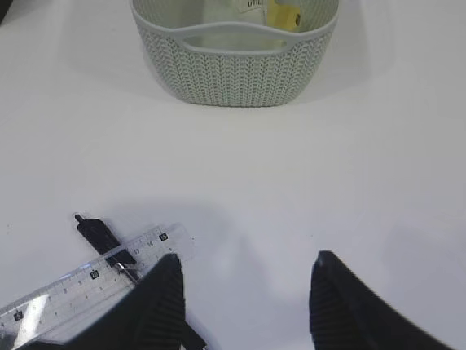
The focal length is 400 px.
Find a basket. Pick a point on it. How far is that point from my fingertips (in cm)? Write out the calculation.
Where the fingertips would meet: at (245, 264), depth ~ 12.1 cm
Basket: at (232, 57), depth ~ 28.0 cm
Ahead = object depth - fingertip depth = 28.0 - 12.1 = 15.9 cm
Right of the fingertips ~ -1.0 cm
Down from the fingertips ~ -11.1 cm
Straight-line distance = sqrt(ahead**2 + right**2 + down**2) = sqrt(15.9**2 + (-1.0)**2 + (-11.1)**2) = 19.4 cm
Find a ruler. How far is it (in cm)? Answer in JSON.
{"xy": [77, 289], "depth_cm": 26.1}
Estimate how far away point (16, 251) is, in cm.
28.2
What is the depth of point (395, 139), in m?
0.34
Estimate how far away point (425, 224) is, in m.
0.30
